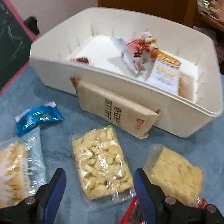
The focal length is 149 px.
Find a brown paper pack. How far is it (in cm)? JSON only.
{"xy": [118, 111], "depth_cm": 19.7}
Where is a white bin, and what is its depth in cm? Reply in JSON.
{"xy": [147, 96], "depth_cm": 16.5}
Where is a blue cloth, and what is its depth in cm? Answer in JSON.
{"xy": [221, 147], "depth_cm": 19.4}
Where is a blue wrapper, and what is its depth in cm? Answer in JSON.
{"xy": [38, 118], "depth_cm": 22.1}
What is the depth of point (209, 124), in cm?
21.5
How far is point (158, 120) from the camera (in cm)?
19.9
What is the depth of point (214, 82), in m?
0.165
